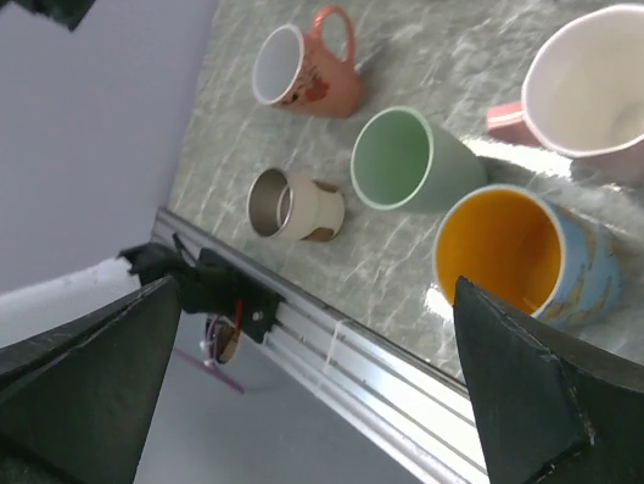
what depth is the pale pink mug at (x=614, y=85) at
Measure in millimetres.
About 311 millimetres.
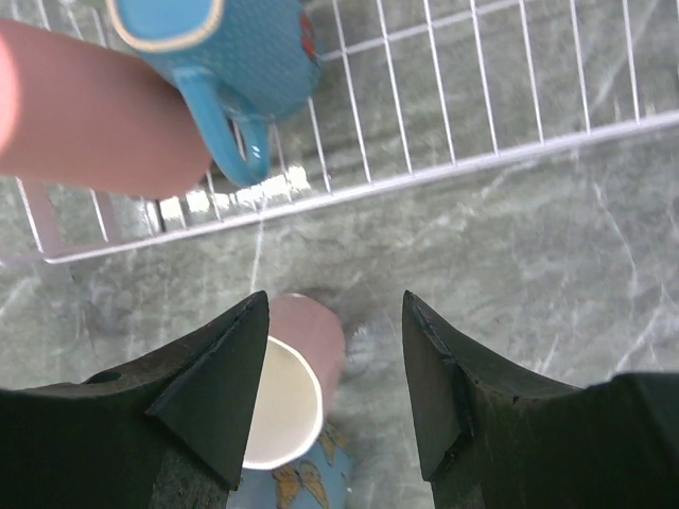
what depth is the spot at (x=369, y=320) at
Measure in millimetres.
About 325 millimetres.
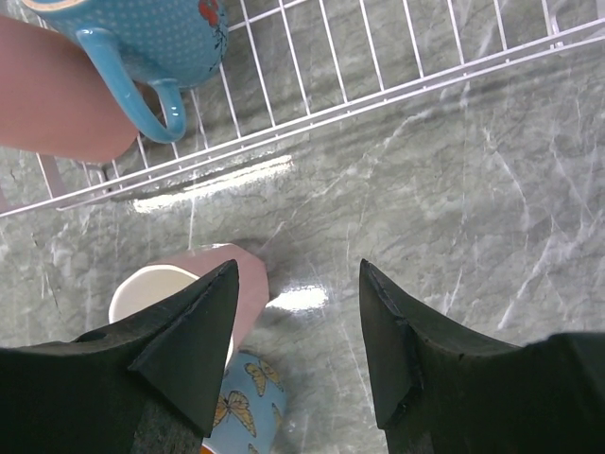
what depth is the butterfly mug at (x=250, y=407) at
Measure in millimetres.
About 276 millimetres.
